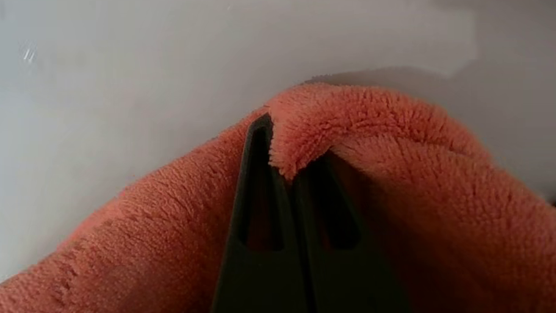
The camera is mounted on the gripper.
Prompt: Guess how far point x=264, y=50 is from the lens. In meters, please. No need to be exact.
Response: 0.12 meters

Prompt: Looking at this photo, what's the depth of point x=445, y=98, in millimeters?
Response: 121 millimeters

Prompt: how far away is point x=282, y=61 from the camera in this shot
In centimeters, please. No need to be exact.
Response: 12 centimeters

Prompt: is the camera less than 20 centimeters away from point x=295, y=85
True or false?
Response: true

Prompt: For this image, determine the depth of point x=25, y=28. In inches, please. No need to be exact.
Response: 5 inches

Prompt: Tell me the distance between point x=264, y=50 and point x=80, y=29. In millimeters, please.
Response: 67 millimeters

